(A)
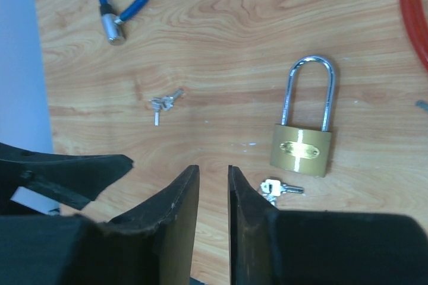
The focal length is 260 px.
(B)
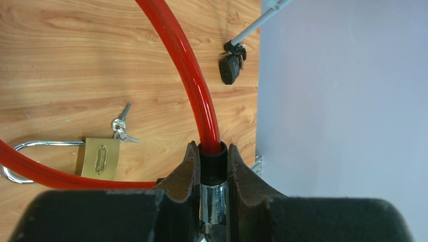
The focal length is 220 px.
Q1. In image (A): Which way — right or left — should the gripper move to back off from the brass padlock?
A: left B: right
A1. A: left

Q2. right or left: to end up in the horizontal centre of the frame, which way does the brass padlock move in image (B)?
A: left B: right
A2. B: right

